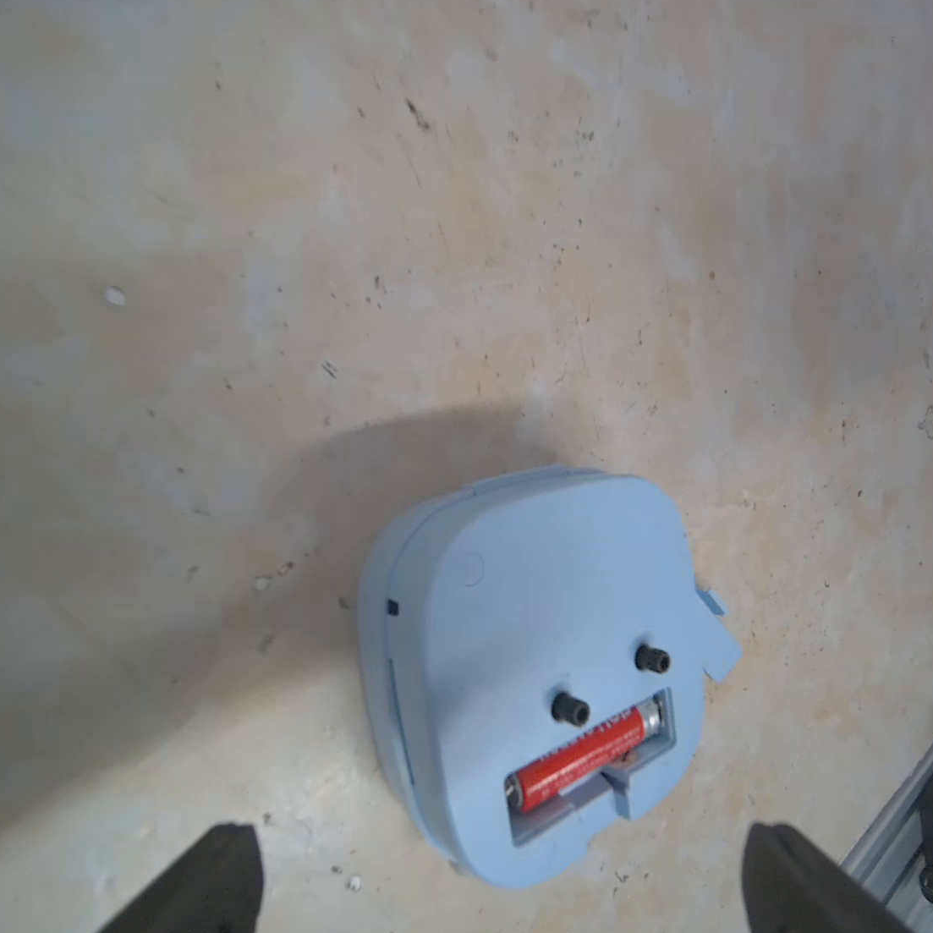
How far should the hand move laterally to line up with the battery at pixel (589, 760), in mm? Return JSON. Use signs: + is right. Answer: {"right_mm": 27}
Horizontal and vertical move so the jaws point at the alarm at pixel (540, 597), in mm? Return JSON. Count right and up as positive. Answer: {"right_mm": 14, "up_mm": 12}
Camera-to-battery at pixel (589, 760) range, in mm? Return JSON. Answer: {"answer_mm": 144}
